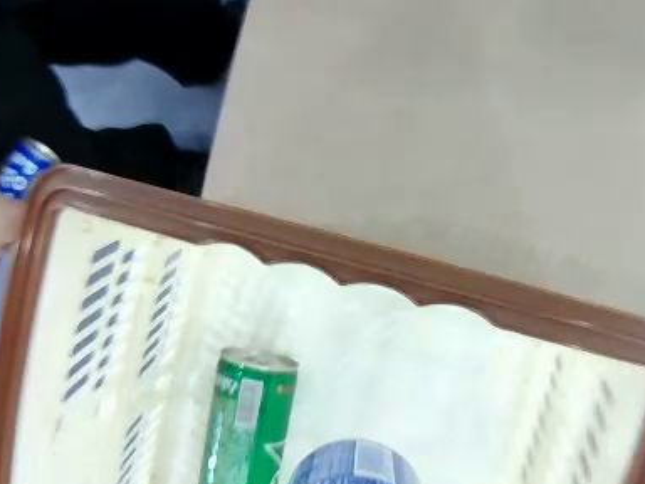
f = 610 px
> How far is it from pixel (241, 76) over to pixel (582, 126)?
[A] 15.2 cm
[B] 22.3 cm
B
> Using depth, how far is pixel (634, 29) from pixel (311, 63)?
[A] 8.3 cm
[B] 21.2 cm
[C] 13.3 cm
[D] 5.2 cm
B
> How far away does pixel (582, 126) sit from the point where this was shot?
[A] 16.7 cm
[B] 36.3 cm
B
